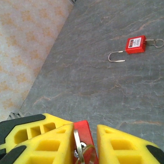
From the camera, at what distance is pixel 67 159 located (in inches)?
2.62

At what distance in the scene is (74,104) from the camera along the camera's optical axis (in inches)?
16.49

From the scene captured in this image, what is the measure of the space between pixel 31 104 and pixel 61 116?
217mm

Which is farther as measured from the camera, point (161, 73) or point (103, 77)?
point (103, 77)

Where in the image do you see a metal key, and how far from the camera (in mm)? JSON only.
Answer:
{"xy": [77, 145], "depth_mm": 85}

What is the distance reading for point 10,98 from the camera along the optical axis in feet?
2.228

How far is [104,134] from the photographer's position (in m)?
0.075

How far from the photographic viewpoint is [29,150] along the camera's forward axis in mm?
61

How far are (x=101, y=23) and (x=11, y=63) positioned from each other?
1.507 feet

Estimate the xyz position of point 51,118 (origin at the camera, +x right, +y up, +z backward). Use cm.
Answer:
(-2.8, -3.4, -12.5)

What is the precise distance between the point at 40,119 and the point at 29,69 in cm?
64.4

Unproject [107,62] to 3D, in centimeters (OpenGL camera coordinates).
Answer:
(7.7, 5.9, -39.7)

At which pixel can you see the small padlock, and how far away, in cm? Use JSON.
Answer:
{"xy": [135, 44], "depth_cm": 33.1}

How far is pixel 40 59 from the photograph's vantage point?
0.738 meters

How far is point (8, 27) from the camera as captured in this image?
61.0 cm

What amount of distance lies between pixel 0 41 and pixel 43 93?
31.1 cm

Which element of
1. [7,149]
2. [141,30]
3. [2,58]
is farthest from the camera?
[2,58]

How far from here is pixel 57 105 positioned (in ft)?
1.545

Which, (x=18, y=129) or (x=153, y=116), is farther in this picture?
(x=153, y=116)
